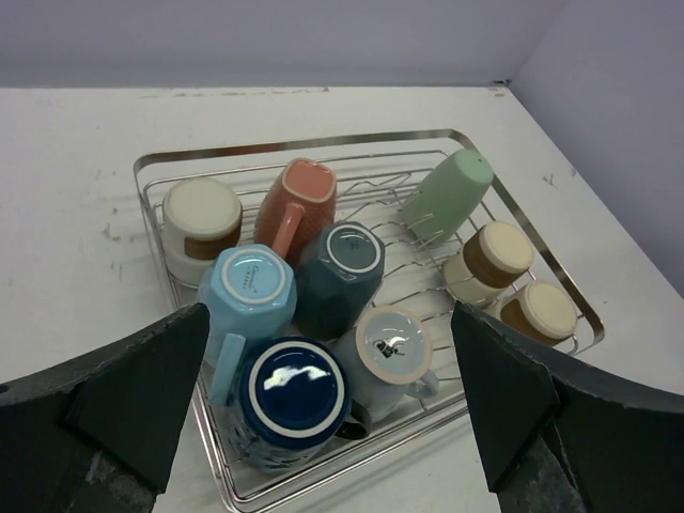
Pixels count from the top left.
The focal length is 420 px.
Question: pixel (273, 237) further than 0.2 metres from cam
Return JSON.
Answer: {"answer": true}

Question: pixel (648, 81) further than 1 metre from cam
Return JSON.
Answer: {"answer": false}

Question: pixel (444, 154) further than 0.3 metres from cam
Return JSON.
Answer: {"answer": true}

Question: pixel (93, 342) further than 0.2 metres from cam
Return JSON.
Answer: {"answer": true}

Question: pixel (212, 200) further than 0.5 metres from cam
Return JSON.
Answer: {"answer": false}

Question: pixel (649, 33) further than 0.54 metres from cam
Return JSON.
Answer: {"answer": true}

